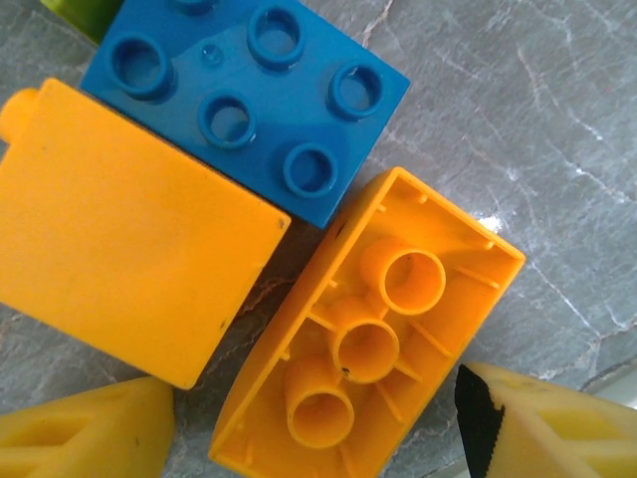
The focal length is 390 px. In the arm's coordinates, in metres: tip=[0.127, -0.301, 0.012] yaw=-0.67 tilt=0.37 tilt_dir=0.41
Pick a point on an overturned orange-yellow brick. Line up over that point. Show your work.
Overturned orange-yellow brick: at (368, 340)
Spot straight below the gripper: (318, 385)
Gap right in the picture ≈ 0.009 m
Gap up in the picture ≈ 0.015 m
Picture right, in the arm's axes = (cos(yaw), sin(yaw)) = (cos(-0.67), sin(-0.67)) = (0.784, -0.621)
Picture up, in the arm's axes = (-sin(yaw), cos(yaw)) = (0.621, 0.784)
Move = gap right × picture right + gap up × picture up = 0.009 × (0.784, -0.621) + 0.015 × (0.621, 0.784) = (0.016, 0.006) m
Target = tip + move = (0.127, -0.301) + (0.016, 0.006) = (0.143, -0.295) m
Distance to move = √(0.016² + 0.006²) = 0.017 m
Lined up to begin with (within 0.02 m)? 0.017 < 0.02, so yes
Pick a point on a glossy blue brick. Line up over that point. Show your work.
Glossy blue brick: at (250, 100)
Spot straight below the gripper: (318, 385)
Gap right in the picture ≈ -0.013 m
Gap up in the picture ≈ 0.062 m
Picture right, in the arm's axes = (cos(yaw), sin(yaw)) = (cos(-0.67), sin(-0.67)) = (0.784, -0.621)
Picture up, in the arm's axes = (-sin(yaw), cos(yaw)) = (0.621, 0.784)
Move = gap right × picture right + gap up × picture up = -0.013 × (0.784, -0.621) + 0.062 × (0.621, 0.784) = (0.028, 0.057) m
Target = tip + move = (0.127, -0.301) + (0.028, 0.057) = (0.155, -0.244) m
Distance to move = √(0.028² + 0.057²) = 0.064 m
Lined up to begin with (within 0.02 m)? 0.064 ≥ 0.02, so no
